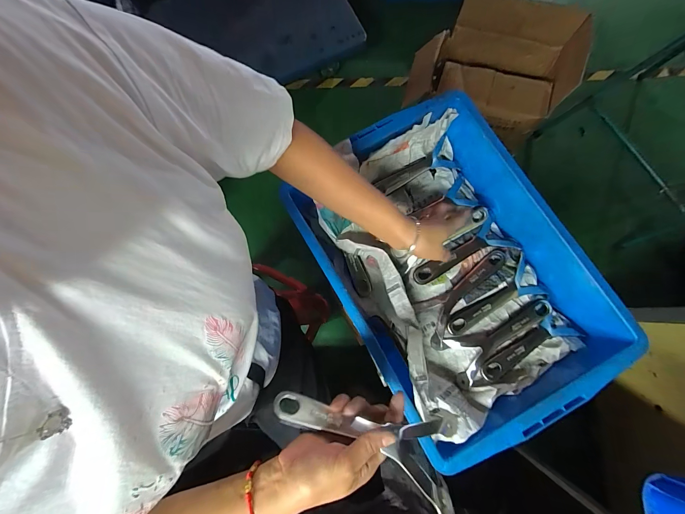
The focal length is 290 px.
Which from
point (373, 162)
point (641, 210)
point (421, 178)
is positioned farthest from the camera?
point (641, 210)

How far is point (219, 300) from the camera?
9.31 inches

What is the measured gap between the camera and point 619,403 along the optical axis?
0.813m

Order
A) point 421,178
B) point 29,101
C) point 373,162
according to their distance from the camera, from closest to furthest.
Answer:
point 29,101 → point 373,162 → point 421,178

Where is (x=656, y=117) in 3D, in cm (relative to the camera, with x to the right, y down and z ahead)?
(135.6, -60.4, 127.2)

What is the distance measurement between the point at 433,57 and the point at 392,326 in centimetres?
98.7

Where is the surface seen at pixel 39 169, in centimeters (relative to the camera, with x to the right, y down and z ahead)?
(-14.2, -4.1, 13.8)

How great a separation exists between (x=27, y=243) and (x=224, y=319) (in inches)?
5.22

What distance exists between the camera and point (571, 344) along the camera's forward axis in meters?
0.477

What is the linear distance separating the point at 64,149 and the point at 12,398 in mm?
122

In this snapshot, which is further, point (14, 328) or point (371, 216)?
point (371, 216)

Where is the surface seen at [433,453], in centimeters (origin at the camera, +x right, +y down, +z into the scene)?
(12.3, 26.6, 39.9)

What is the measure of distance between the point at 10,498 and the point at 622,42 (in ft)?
8.125

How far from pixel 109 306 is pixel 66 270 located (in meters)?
0.030

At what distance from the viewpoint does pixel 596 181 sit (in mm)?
1198

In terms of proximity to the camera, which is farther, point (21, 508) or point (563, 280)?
point (563, 280)

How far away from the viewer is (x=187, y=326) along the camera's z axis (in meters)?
0.215

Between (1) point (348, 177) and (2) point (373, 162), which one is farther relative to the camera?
(2) point (373, 162)

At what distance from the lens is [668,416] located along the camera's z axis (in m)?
0.741

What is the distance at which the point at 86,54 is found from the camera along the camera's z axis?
0.488ft

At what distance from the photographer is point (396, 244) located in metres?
0.416

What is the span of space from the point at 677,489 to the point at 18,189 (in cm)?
78.9

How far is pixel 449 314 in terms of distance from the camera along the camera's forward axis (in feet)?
1.635
